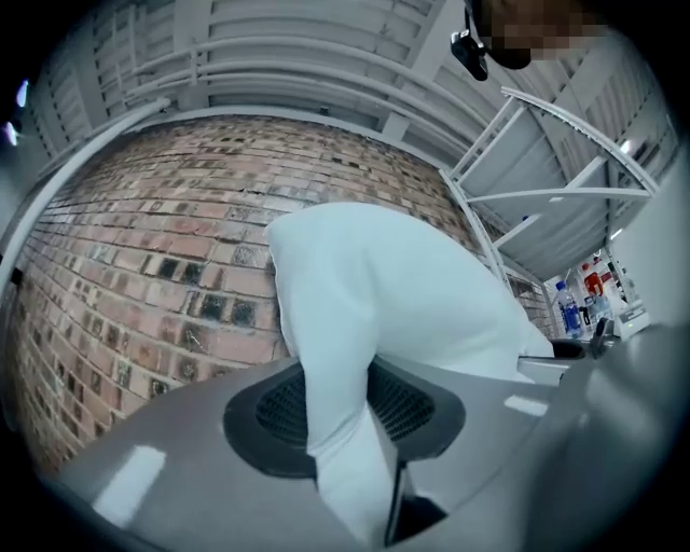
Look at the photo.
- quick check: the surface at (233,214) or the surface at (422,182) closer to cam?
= surface at (233,214)
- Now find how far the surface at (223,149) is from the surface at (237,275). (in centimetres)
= 63.5
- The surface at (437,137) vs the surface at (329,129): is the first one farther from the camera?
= yep
